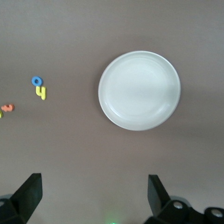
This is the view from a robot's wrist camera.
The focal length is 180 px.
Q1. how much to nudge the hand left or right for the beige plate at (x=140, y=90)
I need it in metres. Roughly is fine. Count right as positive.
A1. +0.10

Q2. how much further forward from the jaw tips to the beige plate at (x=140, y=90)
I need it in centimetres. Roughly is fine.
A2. 31

